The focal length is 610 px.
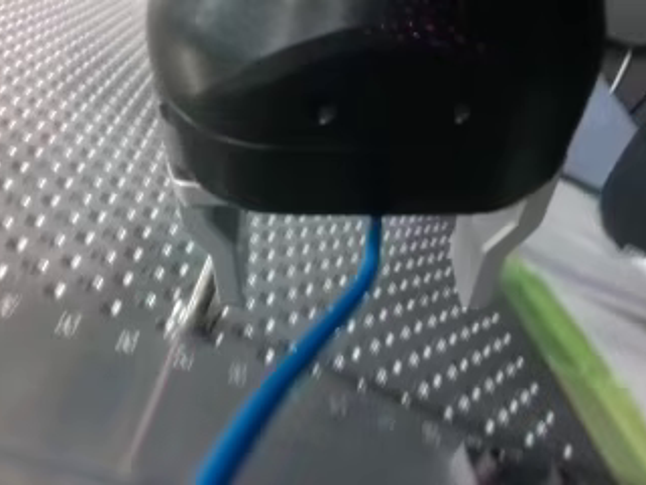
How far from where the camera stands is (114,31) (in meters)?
0.542

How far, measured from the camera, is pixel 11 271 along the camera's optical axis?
8.39 inches

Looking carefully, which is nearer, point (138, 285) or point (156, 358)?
point (156, 358)

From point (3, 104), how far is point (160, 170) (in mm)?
88

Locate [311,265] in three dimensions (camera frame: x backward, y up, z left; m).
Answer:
(-0.314, -0.012, 0.006)

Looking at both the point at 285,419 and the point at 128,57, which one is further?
the point at 128,57

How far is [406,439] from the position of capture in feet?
0.744

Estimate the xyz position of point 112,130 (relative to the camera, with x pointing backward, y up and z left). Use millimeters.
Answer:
(-354, 65, 122)

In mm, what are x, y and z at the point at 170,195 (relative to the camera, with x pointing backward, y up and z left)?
(-317, 25, 79)

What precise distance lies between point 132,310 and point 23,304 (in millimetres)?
37

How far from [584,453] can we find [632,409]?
7.9 centimetres

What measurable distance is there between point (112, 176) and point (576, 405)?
0.844 ft

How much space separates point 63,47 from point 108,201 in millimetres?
217

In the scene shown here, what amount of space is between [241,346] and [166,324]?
2.9 centimetres

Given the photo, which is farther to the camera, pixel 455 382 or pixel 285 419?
pixel 455 382

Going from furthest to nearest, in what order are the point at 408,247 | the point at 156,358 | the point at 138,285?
the point at 408,247 > the point at 138,285 > the point at 156,358

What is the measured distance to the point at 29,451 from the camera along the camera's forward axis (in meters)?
0.156

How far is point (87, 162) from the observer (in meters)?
0.306

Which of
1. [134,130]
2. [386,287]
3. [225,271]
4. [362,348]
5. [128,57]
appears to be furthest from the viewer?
[128,57]

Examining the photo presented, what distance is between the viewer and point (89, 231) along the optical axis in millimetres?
255

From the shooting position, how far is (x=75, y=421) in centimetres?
17.1

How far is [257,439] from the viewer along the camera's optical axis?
194 millimetres

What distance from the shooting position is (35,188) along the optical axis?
26.5cm
